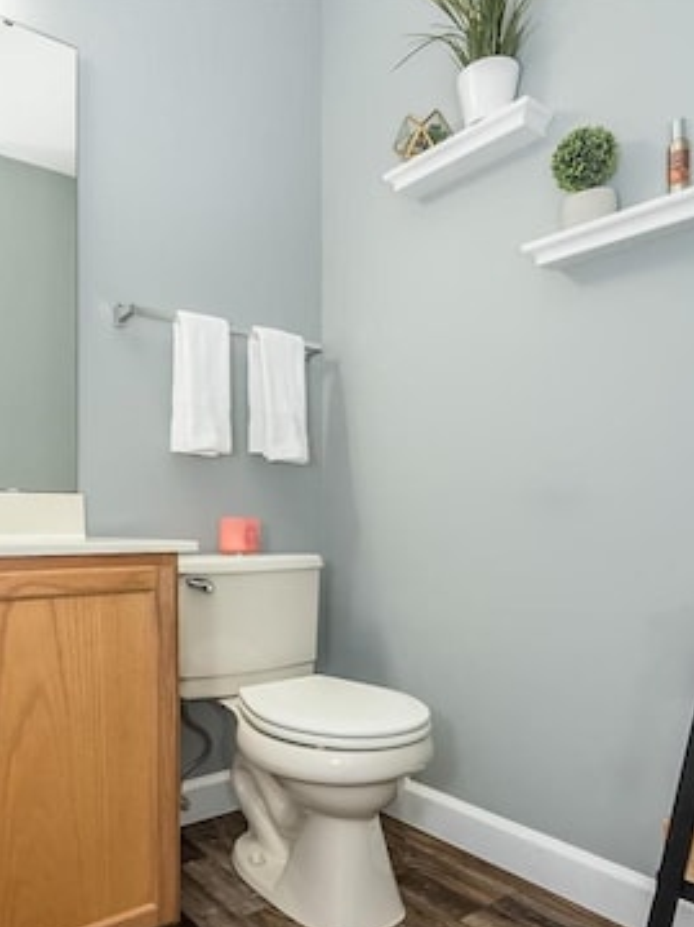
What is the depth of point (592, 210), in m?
1.430
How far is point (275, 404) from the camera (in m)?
1.981
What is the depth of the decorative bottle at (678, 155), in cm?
130.2
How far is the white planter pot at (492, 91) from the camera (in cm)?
159.2
